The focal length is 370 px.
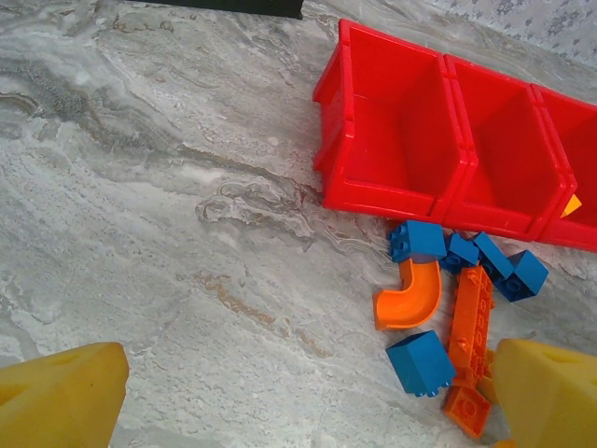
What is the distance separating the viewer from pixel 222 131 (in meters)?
0.346

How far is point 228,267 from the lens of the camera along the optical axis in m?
0.295

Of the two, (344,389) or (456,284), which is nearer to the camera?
(344,389)

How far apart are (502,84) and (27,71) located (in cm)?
46.9

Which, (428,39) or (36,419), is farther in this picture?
(428,39)

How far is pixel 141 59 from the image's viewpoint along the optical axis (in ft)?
1.143

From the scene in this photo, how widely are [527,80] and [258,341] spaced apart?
1.927ft

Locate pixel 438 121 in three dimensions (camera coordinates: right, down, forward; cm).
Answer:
(13.5, -10.2, 36.0)

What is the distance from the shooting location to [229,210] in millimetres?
315

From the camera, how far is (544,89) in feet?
1.379

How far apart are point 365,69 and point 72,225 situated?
31.5cm

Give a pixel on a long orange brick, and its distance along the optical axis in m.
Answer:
[472,317], 0.316 m

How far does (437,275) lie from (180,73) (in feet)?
1.031

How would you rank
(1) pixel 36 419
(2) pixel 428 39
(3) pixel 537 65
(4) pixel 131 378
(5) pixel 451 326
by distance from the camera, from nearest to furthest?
(1) pixel 36 419
(4) pixel 131 378
(5) pixel 451 326
(2) pixel 428 39
(3) pixel 537 65

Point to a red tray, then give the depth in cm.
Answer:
(392, 192), 32.1 cm

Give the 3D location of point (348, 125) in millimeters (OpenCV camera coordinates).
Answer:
(37, -80, 294)

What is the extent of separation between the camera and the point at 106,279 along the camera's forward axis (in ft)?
0.856

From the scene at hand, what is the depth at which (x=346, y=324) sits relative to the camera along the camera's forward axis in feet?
1.010

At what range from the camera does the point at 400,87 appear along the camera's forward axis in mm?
413
